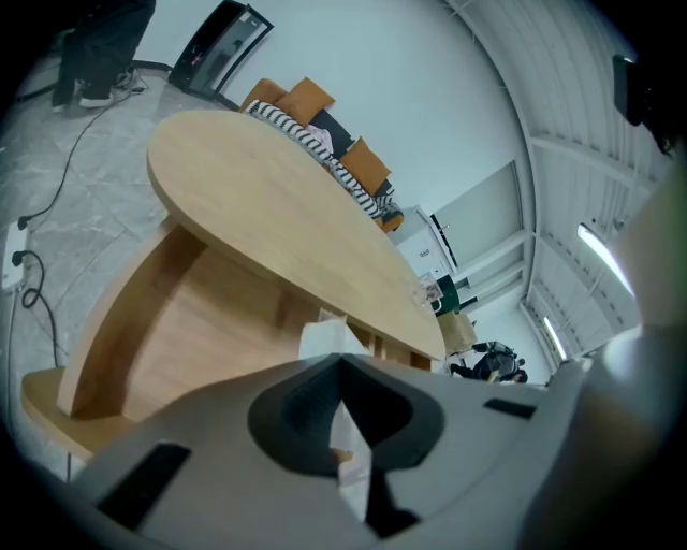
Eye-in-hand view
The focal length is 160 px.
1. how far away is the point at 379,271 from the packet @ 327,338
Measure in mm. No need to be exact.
265
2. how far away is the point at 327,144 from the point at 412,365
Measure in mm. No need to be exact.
1764
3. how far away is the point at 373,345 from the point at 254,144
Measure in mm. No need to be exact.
422
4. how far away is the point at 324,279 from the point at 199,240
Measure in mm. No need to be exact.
183
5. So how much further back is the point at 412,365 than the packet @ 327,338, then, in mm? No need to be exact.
373
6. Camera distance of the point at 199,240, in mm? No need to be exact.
178
